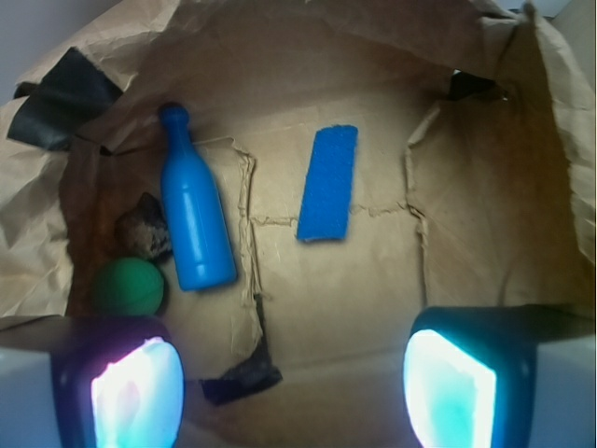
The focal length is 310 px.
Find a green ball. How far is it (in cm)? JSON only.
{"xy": [130, 287], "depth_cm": 16.6}
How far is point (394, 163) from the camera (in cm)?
19.6
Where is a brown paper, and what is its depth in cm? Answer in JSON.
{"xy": [354, 289], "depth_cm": 18.9}
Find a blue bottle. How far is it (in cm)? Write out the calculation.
Location: (193, 216)
Edges: (170, 105), (210, 288)
Span in the image = sqrt((210 - 170)^2 + (288 - 105)^2) = 187 px
Real span: about 11.1 cm
Distance from the camera = focal length * real span / span in the image = 310 * 11.1 / 187 = 18.4 cm
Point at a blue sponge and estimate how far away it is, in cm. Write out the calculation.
Location: (328, 182)
Edges: (320, 240), (338, 125)
Span in the image = sqrt((338 - 320)^2 + (240 - 125)^2) = 116 px
Real span: about 6.9 cm
Distance from the camera = focal length * real span / span in the image = 310 * 6.9 / 116 = 18.4 cm
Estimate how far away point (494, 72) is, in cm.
13.2
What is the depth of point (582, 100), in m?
0.088
